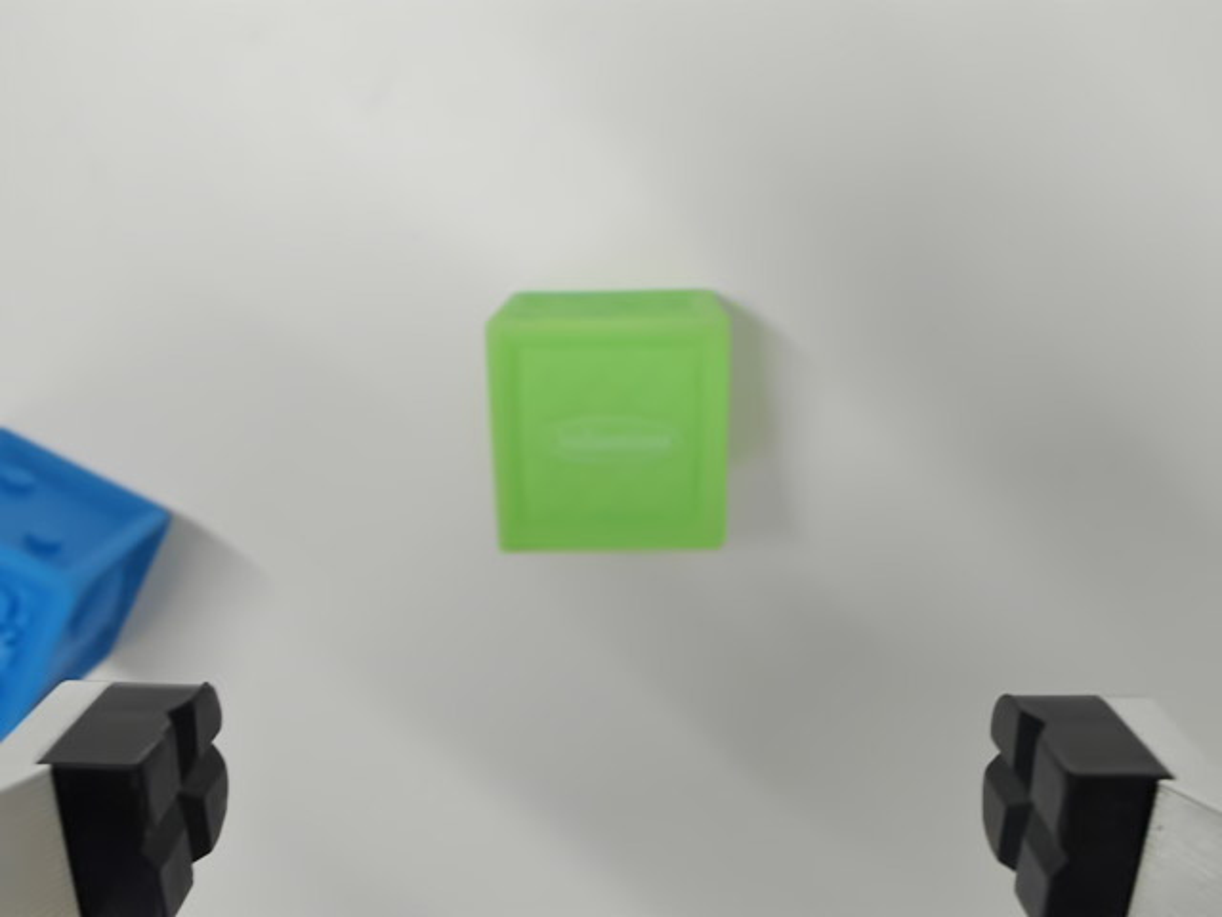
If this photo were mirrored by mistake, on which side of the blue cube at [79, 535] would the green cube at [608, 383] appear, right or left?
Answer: left
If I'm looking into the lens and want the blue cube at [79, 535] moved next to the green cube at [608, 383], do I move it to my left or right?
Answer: left
